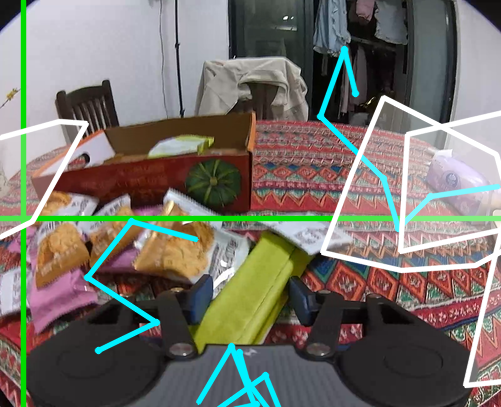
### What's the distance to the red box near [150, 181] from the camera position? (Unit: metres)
0.229

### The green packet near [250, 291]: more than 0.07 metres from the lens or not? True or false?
True.

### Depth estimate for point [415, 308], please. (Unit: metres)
0.147

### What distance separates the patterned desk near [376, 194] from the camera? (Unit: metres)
0.294

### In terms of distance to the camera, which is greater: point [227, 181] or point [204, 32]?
point [204, 32]

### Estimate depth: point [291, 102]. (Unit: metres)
1.030

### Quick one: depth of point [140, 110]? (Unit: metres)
1.272

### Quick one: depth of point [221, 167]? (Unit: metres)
0.220

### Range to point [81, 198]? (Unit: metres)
0.224

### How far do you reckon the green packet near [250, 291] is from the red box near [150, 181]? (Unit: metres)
0.169

